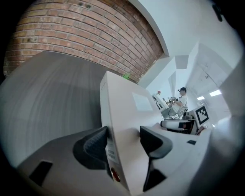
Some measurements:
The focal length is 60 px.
Tell me the distance from the viewpoint to the surface at [133, 130]. Give it in centimeters.
Around 9.2 centimetres.
Looking at this photo, what's the depth of the surface at [141, 71]? Give it in centimeters.
Roughly 83.0 centimetres.
So how much further back is the surface at [116, 52] than the surface at [72, 124], then? Give it in centimeters.
Approximately 37.6 centimetres.
How far into the scene is the folder seen at [126, 107], counting from the camera? Give it in centimeters.
It's roughly 10.6 centimetres from the lens.
What's the straight distance from the folder seen at [126, 107] over to the surface at [72, 124]? Give it in centimeters.
My estimate is 14.7 centimetres.
Which is the closer of the two, the surface at [165, 58] or the surface at [128, 99]?
Should be the surface at [128, 99].
